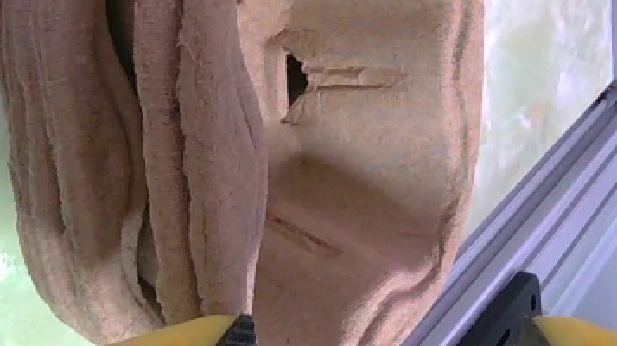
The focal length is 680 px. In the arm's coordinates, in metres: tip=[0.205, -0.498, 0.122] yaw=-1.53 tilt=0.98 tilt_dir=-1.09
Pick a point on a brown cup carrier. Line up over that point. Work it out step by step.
Brown cup carrier: at (291, 102)
Going straight down, the gripper lands at: (24, 178)
Gap right in the image ≈ 0.059 m
Gap up in the image ≈ 0.013 m
Image right, in the arm's axes = (cos(yaw), sin(yaw)) = (cos(-1.53), sin(-1.53)) = (0.041, -0.999)
Image up, in the arm's axes = (-sin(yaw), cos(yaw)) = (0.999, 0.041)
Move = gap right × image right + gap up × image up = 0.059 × (0.041, -0.999) + 0.013 × (0.999, 0.041) = (0.015, -0.058) m
Target = tip + move = (0.205, -0.498) + (0.015, -0.058) = (0.220, -0.556) m
Length of the move = √(0.015² + (-0.058)²) = 0.060 m
Lined up to begin with (within 0.02 m)? 0.060 ≥ 0.02, so no
